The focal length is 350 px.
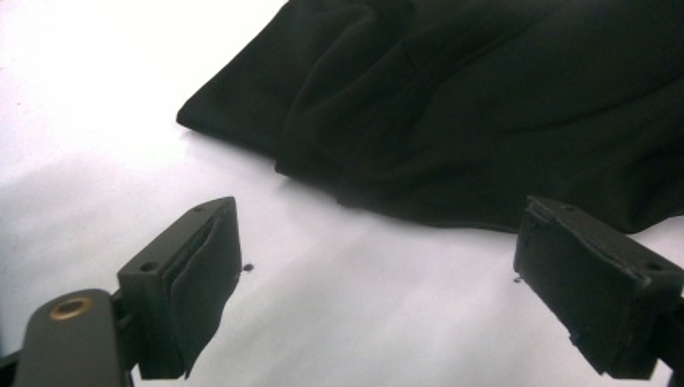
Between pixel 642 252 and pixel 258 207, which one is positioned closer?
pixel 642 252

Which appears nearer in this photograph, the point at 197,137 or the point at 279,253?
the point at 279,253

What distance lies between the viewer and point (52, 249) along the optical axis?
0.450 ft

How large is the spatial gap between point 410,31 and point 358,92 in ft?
0.160

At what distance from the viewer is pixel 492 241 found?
0.137 metres

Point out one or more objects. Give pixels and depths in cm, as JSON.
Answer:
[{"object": "cloth", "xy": [484, 104], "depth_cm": 16.1}]

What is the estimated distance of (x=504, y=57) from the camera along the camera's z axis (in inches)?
6.65

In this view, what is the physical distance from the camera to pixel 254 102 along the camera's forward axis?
0.163m

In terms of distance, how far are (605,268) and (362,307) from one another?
8.1 cm

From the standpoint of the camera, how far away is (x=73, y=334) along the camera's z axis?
54mm

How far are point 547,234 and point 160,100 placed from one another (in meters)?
0.176

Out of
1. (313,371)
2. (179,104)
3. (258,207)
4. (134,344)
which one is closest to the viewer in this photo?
(134,344)

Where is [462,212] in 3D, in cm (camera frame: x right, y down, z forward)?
(4.6, 0.7, 13.5)

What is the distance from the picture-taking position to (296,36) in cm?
17.5

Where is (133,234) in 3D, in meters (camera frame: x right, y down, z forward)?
(-0.085, 0.016, 0.141)

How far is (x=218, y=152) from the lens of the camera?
0.160m

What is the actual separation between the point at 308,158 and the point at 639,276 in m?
0.110

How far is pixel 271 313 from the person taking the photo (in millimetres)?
127
